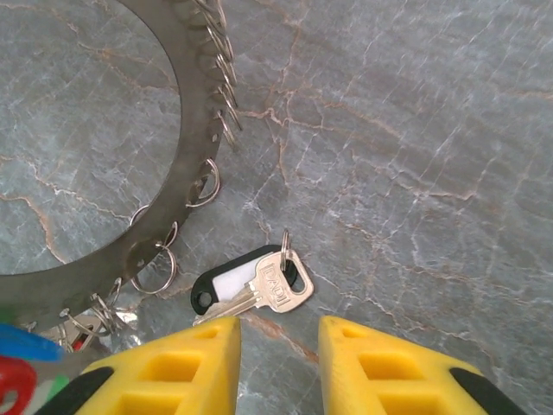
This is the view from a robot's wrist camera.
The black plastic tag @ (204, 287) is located 0.065 m from the end effector's fingertips.
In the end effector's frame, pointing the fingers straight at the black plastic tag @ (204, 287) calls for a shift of 0.034 m left and 0.026 m down.
